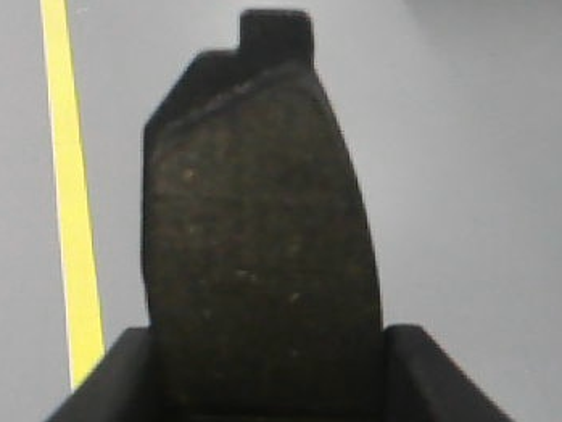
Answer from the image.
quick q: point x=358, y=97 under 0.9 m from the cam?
no

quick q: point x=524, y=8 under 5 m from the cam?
yes

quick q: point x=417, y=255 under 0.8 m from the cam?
no

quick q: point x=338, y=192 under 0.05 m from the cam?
no

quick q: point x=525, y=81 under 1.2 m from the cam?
no

